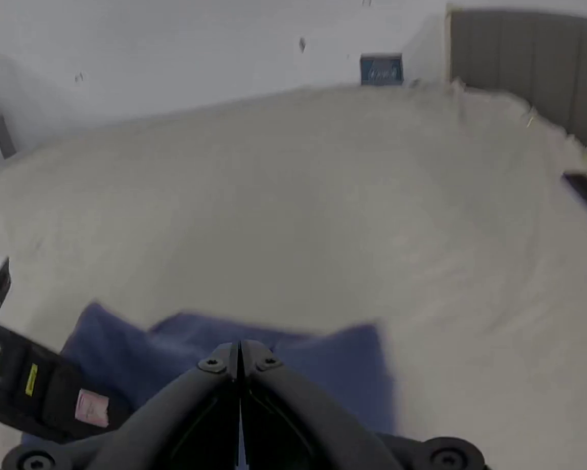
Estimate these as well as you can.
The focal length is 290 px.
The depth of the spot at pixel (235, 8) is 83.8 cm.
Comparing how far the spot at pixel (24, 40) and the spot at pixel (306, 224) are from the camera, the farther is the spot at pixel (24, 40).
As far as I can tell, the spot at pixel (162, 327) is 21.7 cm from the camera.
The spot at pixel (306, 224) and the spot at pixel (404, 215) are 11.7 cm apart.
Comparing the spot at pixel (404, 215) and the spot at pixel (71, 97), the smaller distance from the camera belongs to the spot at pixel (404, 215).
